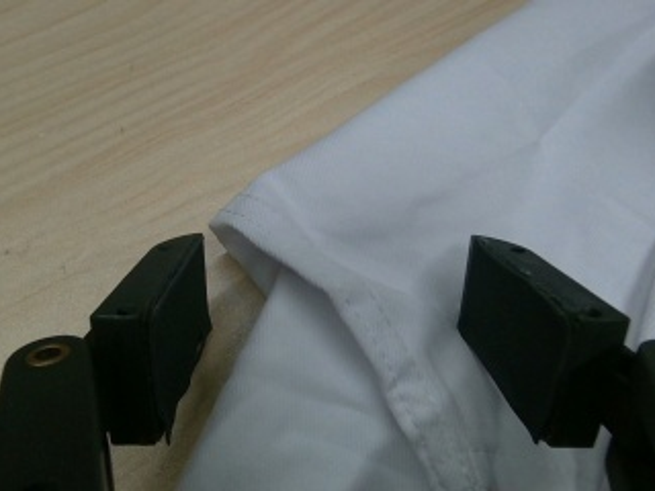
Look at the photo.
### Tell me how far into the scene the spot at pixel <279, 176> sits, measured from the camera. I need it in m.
0.101m

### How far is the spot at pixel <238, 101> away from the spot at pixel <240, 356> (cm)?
8.7cm

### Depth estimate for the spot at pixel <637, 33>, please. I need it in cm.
16.7cm

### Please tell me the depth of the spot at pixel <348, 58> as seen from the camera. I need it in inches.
6.1in

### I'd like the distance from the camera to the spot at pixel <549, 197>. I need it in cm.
11.7cm

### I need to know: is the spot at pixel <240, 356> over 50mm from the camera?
yes

